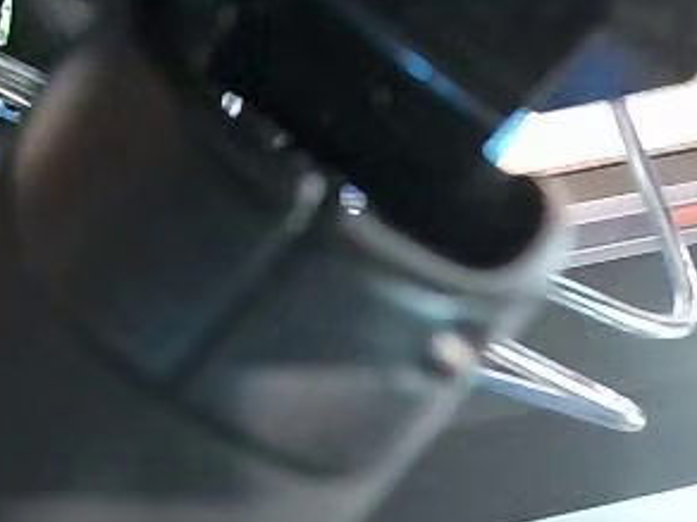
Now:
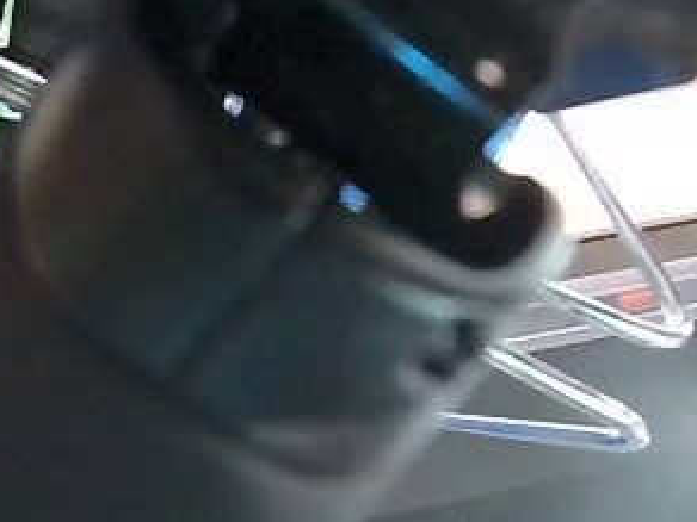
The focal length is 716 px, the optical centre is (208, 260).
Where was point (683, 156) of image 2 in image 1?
out of view
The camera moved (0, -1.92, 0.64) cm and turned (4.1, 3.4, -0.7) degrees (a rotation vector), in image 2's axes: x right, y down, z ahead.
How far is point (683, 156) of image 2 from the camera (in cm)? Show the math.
Same point in image 1: out of view, so can't triangulate
Estimated depth ≈ 58.1 cm
